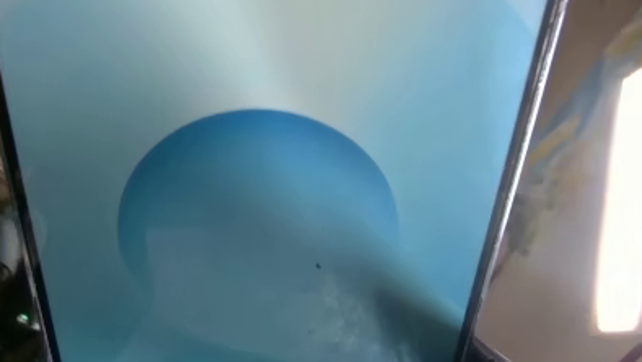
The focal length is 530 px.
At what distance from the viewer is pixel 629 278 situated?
2.541 m

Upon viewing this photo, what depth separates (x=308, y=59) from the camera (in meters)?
0.068

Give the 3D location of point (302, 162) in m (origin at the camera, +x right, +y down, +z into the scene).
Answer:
(-0.003, -0.003, 0.074)

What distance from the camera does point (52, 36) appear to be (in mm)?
64

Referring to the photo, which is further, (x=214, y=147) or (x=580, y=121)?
(x=580, y=121)

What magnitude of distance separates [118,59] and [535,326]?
2950 millimetres

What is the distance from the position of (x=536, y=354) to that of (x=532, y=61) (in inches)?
116.86

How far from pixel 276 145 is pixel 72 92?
0.093ft

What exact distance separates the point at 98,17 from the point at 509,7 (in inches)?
2.00

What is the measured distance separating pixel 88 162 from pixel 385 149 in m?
0.041

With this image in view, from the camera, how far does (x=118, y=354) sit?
84 mm

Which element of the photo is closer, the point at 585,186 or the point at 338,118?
the point at 338,118

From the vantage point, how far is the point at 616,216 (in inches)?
98.13

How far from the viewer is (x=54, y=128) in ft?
0.225

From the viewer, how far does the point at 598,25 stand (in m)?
0.921

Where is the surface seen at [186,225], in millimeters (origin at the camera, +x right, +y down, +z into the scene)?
(-20, 7, 77)

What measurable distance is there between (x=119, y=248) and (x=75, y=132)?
1.9cm

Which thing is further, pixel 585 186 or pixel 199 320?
pixel 585 186

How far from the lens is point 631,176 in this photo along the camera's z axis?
245.2 cm

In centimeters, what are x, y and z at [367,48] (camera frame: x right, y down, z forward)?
(0.6, -1.7, 6.8)

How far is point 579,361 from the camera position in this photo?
8.744 ft
